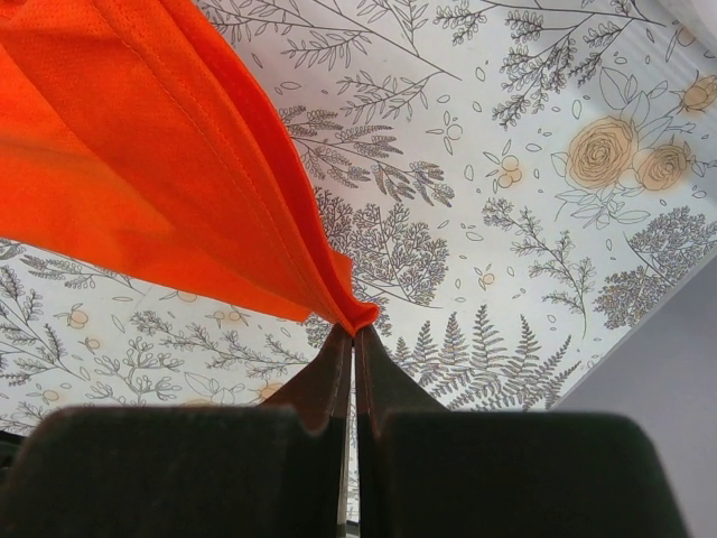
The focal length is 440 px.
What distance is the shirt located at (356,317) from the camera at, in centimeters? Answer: 13.6 centimeters.
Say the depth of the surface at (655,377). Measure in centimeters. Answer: 31.6 centimeters.
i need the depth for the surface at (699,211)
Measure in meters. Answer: 0.264 meters.
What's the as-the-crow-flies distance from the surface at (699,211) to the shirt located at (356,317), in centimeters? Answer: 24.9 centimeters.
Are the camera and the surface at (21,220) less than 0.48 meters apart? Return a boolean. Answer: True
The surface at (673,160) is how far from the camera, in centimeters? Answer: 24.6 centimeters.
